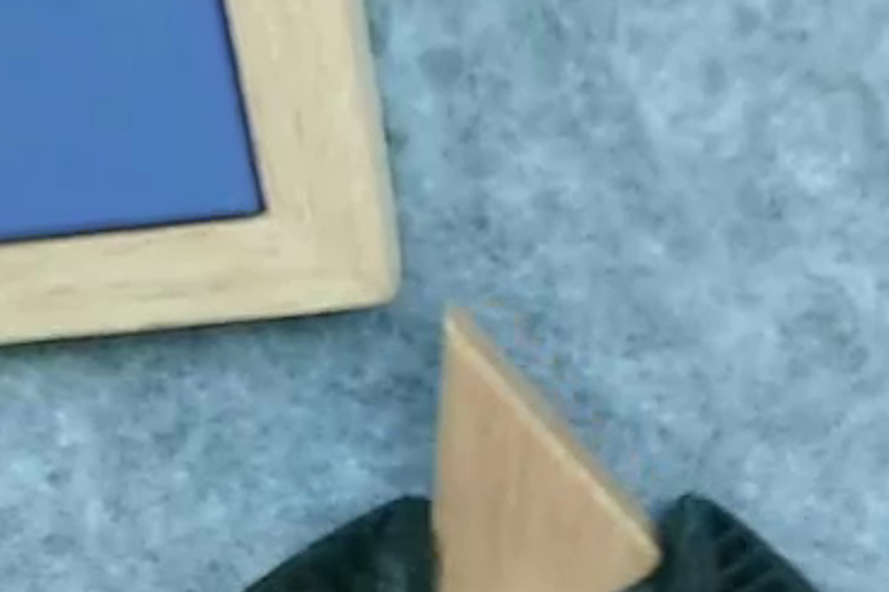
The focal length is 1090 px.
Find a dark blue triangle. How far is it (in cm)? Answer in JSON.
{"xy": [42, 61], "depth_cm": 10.7}
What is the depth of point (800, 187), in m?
0.115
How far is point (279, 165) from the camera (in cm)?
10.9
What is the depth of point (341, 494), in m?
0.130
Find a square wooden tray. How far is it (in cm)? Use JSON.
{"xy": [320, 112], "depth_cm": 10.7}
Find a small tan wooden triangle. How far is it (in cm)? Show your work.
Pixel: (525, 530)
Endpoints: (432, 510), (647, 519)
Span in pixels = sqrt((647 - 432)^2 + (519 - 510)^2) = 215 px
Real span: about 2.4 cm
Distance from the camera = focal length * real span / span in pixels = 1090 * 2.4 / 215 = 12.2 cm
